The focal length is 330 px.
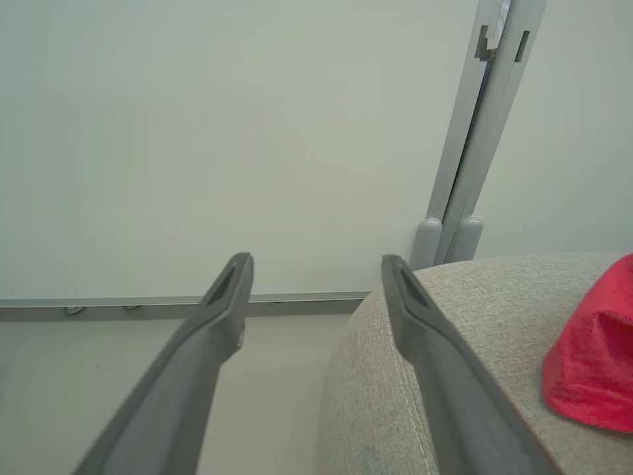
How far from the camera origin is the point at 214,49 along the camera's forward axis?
1.181 ft

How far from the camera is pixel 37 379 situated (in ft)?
1.620

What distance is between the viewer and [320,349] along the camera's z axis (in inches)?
22.40

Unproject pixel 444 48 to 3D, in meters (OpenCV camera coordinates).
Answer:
(0.152, -0.224, 0.382)

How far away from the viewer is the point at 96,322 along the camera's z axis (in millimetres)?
594

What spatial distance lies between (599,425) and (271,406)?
1.409ft

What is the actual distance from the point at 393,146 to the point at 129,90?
1.114ft

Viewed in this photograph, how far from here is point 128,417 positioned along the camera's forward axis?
56 millimetres

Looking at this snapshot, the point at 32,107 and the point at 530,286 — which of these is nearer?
the point at 530,286

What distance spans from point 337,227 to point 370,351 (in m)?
0.298

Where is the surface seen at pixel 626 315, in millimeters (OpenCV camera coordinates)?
(122, 31, 126)

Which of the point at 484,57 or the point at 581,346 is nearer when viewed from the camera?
the point at 581,346

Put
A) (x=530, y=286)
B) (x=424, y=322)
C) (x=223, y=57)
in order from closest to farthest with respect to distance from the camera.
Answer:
(x=424, y=322) → (x=530, y=286) → (x=223, y=57)

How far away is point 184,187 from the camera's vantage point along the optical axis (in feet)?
1.465

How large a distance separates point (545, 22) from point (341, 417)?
0.475m

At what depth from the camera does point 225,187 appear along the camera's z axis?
1.483 ft

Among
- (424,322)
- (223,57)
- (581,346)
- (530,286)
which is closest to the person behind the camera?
(424,322)

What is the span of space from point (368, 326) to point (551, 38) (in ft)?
1.352

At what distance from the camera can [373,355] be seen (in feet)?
0.717

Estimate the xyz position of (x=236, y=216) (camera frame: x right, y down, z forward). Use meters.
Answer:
(-0.120, -0.031, 0.480)

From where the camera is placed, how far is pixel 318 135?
16.73 inches

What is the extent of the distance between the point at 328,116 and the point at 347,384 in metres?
0.318

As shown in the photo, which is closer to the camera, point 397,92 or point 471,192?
point 397,92
